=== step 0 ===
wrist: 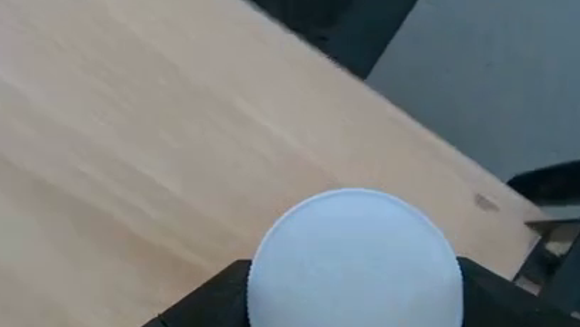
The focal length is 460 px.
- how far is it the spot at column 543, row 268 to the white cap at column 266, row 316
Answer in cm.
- Around 10.8 cm.
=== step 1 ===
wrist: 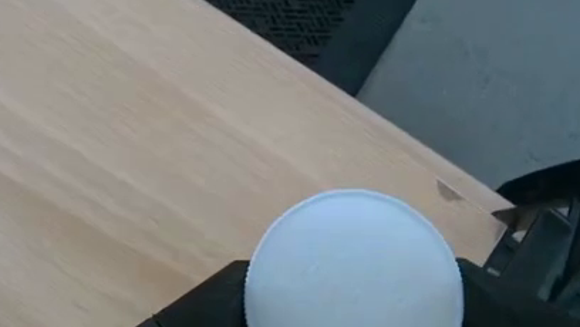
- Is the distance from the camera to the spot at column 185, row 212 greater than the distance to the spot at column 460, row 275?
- Yes.
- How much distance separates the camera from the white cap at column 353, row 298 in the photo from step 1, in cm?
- Maybe 8.7 cm.
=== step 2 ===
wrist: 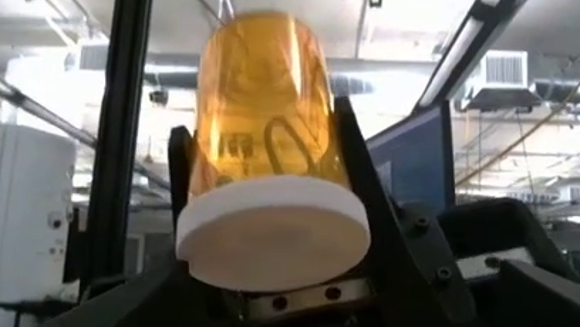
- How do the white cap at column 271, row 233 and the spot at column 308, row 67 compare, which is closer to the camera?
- That's the white cap at column 271, row 233.
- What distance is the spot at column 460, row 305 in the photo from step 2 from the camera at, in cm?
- I'd estimate 14.5 cm.
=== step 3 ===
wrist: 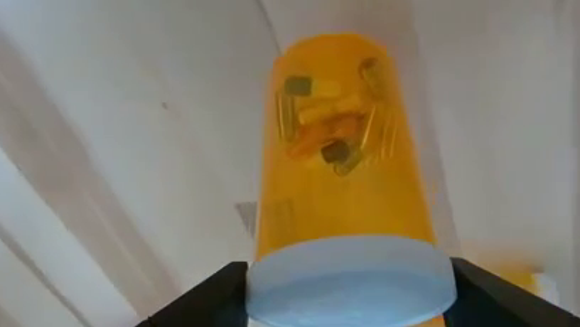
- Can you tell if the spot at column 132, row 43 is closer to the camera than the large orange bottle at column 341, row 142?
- No.
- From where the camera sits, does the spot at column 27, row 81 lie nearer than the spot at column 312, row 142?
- No.
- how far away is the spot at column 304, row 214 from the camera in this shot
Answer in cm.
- Its depth is about 9.1 cm.
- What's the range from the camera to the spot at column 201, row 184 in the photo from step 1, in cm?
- I'd say 15.8 cm.
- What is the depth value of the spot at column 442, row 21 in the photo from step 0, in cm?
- Maybe 123.0 cm.
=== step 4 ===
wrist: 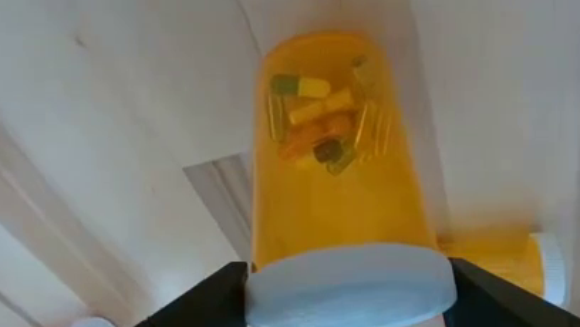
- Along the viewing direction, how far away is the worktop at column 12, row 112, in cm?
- The worktop at column 12, row 112 sits about 15.6 cm away.
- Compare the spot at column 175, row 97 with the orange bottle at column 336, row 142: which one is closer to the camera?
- The orange bottle at column 336, row 142 is in front.
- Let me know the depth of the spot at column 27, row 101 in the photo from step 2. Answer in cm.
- Somewhere near 368.9 cm.
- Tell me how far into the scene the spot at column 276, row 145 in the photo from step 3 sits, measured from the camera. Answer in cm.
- Depth: 10.9 cm.
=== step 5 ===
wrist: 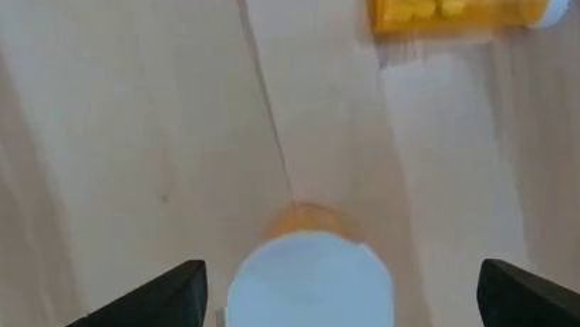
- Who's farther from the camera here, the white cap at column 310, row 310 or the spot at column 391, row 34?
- I'd go with the spot at column 391, row 34.
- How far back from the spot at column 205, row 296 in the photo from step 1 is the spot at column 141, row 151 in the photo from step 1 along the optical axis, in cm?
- Close to 7.8 cm.
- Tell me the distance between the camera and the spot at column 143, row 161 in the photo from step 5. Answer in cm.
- 18.2 cm, roughly.
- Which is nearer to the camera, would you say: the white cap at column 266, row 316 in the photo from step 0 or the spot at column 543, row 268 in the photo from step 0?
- Should be the white cap at column 266, row 316 in the photo from step 0.
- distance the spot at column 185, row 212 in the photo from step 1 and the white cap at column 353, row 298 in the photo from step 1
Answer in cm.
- Close to 8.4 cm.
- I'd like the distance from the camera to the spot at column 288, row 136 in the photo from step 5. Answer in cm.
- Approximately 17.9 cm.
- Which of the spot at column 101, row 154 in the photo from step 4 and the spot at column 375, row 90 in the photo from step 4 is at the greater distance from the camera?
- Probably the spot at column 101, row 154 in the photo from step 4.
